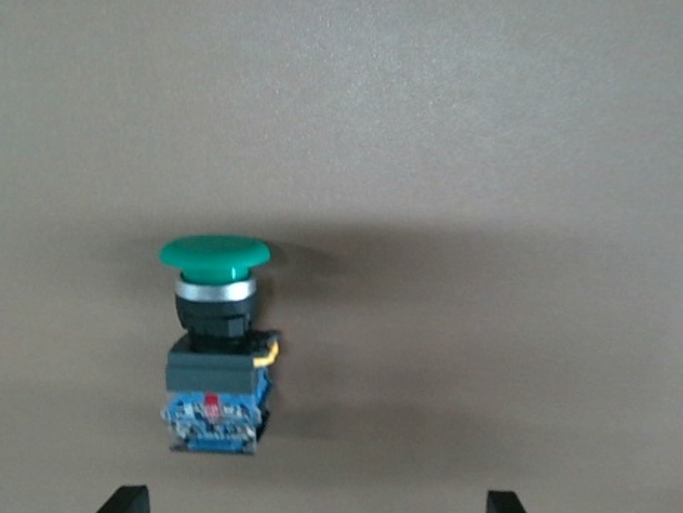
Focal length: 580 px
What distance separates the button at (214, 352) from point (551, 249)? around 13.3 centimeters
I'd like to know the distance between point (362, 215) and point (308, 27). around 7.0 centimeters
Where along the depth axis is the button at (214, 352), counting from the camera? around 20.8 centimeters
Depth to point (551, 249), please. around 21.9 centimeters
Checking: how far is point (431, 166) from my camera right now? around 21.7 centimeters
